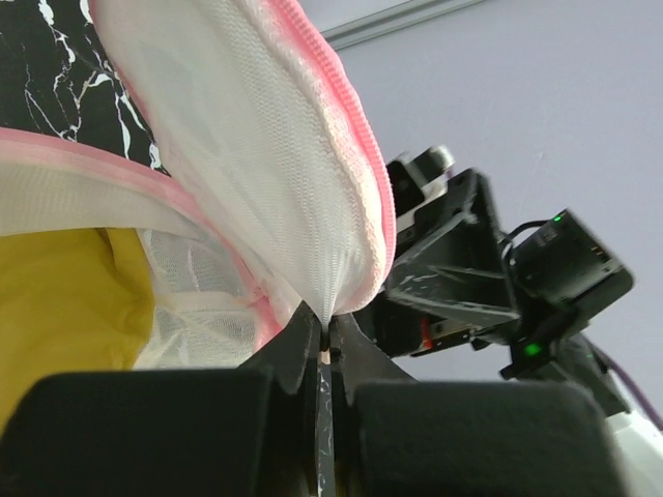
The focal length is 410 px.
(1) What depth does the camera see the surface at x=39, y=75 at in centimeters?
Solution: About 24.9 centimeters
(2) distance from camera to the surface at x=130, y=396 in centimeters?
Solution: About 3.2 centimeters
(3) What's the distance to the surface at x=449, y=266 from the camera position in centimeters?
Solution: About 21.6 centimeters
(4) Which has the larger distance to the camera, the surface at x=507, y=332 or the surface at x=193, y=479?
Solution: The surface at x=507, y=332
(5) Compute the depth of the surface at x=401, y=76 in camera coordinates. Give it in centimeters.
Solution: About 65.6 centimeters
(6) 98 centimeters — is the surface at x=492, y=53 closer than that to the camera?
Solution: Yes
